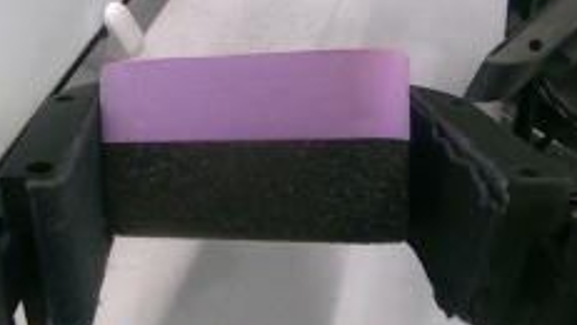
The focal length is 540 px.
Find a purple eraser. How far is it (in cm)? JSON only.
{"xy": [328, 96], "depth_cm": 9.4}
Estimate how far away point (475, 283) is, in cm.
8.2
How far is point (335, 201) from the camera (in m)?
0.10
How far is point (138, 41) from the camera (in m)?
0.21
